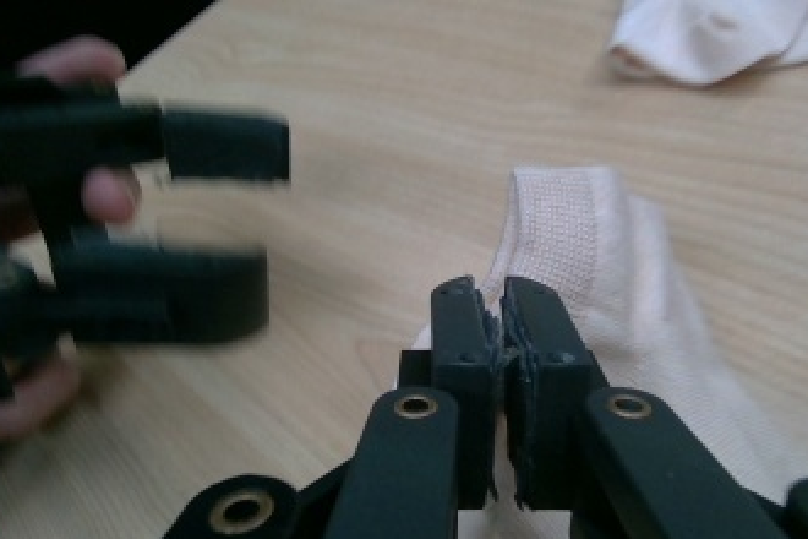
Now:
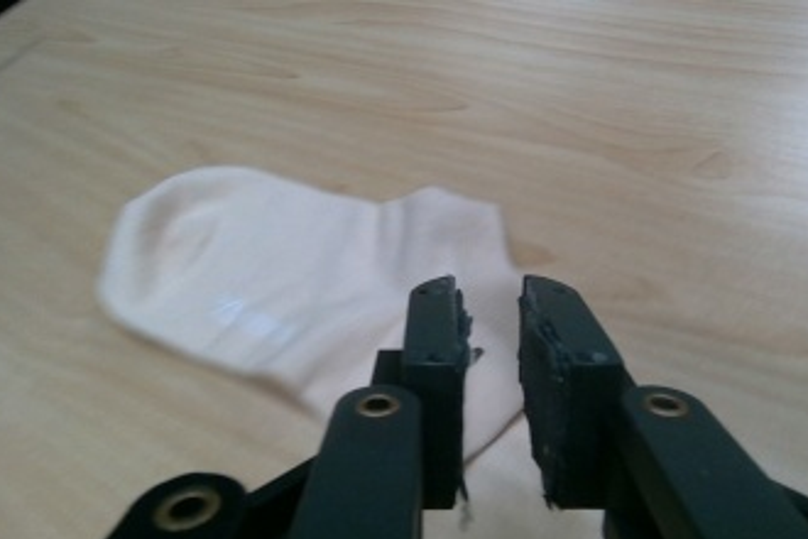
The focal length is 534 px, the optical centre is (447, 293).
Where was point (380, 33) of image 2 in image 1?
out of view
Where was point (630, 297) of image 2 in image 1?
out of view
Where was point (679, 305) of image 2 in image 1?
out of view
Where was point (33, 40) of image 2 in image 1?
out of view
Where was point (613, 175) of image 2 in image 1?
out of view
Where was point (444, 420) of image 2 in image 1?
on the gripper
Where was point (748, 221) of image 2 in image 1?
out of view
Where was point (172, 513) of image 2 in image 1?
on the gripper
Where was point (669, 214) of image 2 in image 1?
out of view
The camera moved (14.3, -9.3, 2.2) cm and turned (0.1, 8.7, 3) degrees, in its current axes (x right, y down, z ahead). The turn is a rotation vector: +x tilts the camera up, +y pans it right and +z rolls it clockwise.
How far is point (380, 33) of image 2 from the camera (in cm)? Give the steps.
In image 1: out of view, so can't triangulate
Depth ≈ 28.2 cm
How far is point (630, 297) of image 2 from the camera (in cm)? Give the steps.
In image 1: out of view, so can't triangulate
Depth ≈ 16.7 cm
